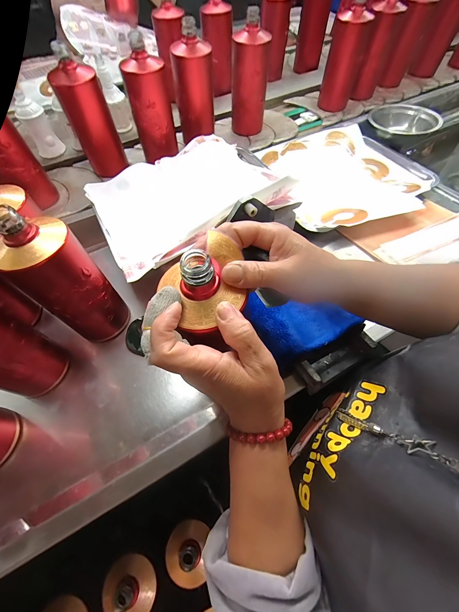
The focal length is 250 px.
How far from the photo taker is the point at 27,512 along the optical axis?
28.8 centimetres

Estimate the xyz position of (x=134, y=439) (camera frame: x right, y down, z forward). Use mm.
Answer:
(-121, 170, 321)

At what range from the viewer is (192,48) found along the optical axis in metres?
0.504

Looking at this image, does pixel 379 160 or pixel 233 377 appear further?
pixel 379 160

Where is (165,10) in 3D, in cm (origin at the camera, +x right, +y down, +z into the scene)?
(-16.3, -75.7, 64.3)

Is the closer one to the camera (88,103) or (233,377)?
(233,377)

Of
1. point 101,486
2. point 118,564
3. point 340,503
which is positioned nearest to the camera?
point 340,503

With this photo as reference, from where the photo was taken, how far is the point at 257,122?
656 millimetres

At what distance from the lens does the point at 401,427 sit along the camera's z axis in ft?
0.646

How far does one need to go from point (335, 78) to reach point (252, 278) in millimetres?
864

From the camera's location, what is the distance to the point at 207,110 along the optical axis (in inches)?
22.66

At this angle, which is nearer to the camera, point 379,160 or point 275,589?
point 275,589

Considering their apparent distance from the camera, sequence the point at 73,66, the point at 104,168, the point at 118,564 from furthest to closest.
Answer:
the point at 104,168 → the point at 73,66 → the point at 118,564

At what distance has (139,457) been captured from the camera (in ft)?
1.002

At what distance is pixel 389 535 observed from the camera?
0.145m

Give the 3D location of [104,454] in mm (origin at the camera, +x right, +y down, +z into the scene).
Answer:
(-158, 187, 317)

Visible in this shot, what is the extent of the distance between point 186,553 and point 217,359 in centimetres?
38.6

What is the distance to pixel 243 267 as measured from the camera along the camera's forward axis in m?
0.211

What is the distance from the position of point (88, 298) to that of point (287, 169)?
546 millimetres

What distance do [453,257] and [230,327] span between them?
1.595ft

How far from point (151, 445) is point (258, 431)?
176mm

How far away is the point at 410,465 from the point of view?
0.517 ft

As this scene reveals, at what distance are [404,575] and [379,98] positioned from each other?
1035 millimetres
